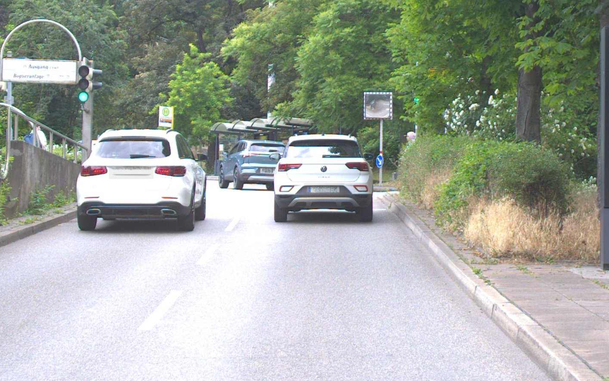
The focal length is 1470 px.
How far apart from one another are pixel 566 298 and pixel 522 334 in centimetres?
200

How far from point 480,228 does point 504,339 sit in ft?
26.7

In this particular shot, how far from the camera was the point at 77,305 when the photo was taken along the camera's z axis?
13859 millimetres

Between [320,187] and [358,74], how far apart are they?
1240 inches

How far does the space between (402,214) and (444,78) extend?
19.9 ft

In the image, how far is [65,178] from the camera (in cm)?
2723

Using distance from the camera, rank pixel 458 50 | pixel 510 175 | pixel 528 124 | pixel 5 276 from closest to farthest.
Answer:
pixel 5 276
pixel 510 175
pixel 528 124
pixel 458 50

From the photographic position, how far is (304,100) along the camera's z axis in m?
65.5

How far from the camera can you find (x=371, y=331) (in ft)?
39.8

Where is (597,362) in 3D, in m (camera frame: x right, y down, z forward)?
(1.88, 1.09, 9.44)

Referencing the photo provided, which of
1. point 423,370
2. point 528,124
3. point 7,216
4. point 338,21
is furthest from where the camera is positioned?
point 338,21

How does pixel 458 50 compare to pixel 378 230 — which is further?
pixel 458 50

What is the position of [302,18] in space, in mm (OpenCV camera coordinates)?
(-64, -6748, 57948)

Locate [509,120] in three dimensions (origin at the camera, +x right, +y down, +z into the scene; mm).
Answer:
(3895, -1314, 27864)

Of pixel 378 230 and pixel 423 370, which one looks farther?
pixel 378 230

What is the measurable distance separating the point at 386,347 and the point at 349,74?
149 feet

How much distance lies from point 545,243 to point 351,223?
9745 millimetres

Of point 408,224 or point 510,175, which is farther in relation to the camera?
point 408,224

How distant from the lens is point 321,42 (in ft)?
201

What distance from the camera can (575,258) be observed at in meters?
16.6

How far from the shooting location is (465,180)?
894 inches

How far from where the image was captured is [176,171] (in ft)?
74.1

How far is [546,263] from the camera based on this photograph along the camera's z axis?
1648 centimetres
